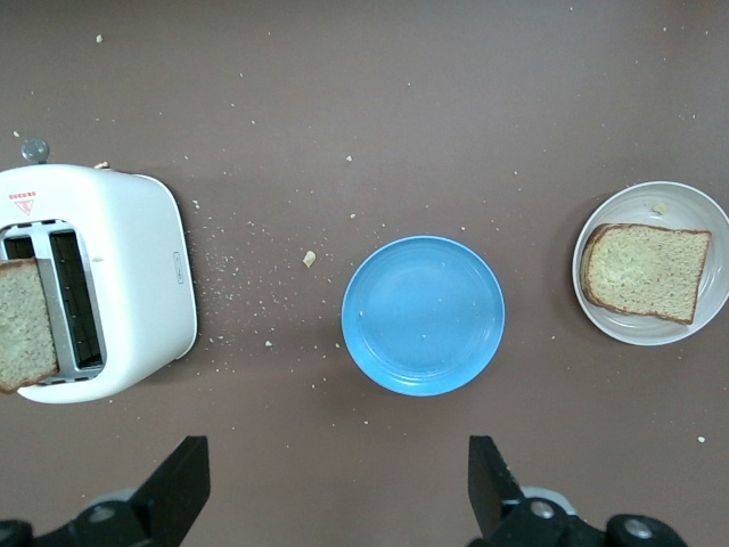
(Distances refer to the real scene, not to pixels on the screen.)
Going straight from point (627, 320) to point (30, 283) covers 64.1 centimeters.
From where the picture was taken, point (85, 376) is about 40.9 centimeters away.
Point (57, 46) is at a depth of 52.3 centimeters.
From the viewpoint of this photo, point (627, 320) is 54.2 centimeters away.
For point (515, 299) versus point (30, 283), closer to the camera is point (30, 283).
